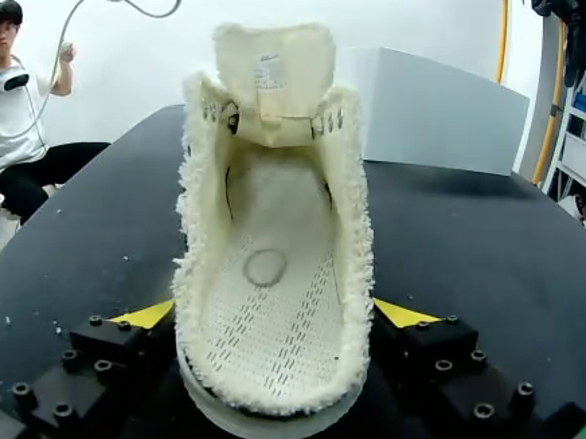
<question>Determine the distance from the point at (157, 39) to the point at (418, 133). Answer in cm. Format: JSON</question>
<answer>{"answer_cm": 140.7}</answer>
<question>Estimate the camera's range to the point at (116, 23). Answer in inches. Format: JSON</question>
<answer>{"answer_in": 38.9}</answer>
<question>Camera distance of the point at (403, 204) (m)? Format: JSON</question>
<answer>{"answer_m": 0.249}</answer>
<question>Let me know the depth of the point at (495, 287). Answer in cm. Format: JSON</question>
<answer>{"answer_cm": 15.8}</answer>
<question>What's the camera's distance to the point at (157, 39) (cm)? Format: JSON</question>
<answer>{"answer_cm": 110.9}</answer>
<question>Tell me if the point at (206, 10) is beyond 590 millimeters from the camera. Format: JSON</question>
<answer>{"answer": true}</answer>
